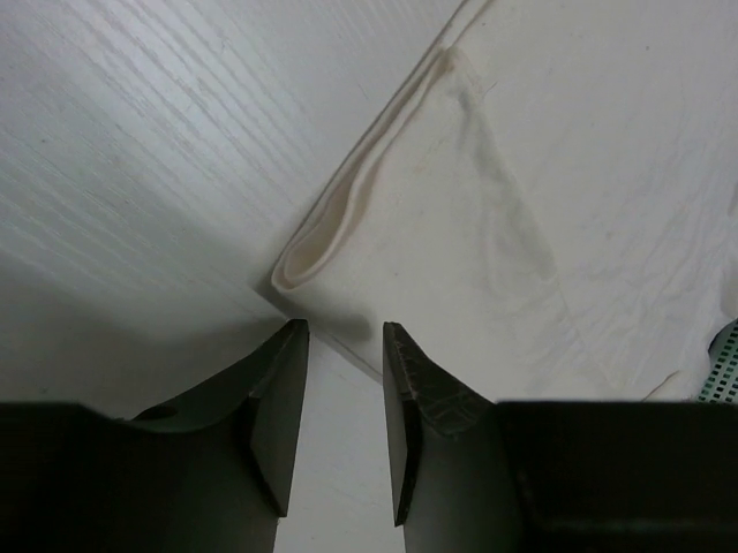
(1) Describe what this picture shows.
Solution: Two dark gripper fingers reach toward the corner of a folded off-white cloth on a pale surface with fine grain-like lines, with part of a green object with holes or dots at the right edge.
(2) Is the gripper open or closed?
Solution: The gripper is open, with a gap between its two fingers.
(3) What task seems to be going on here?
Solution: The gripper seems to be handling a piece of fabric, perhaps to fold or unfold it.
(4) how far forward along the approach axis is the spot at 519,207 relative to the finger tips
Answer in centimeters. Format: JSON
Solution: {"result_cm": 9}
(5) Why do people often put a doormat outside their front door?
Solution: It lets people wipe dirt and water off their shoes before going inside.
(6) left/right distance from the fingertips to the spot at 519,207
Answer in centimeters. Format: JSON Count left as positive.
Solution: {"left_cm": -8}
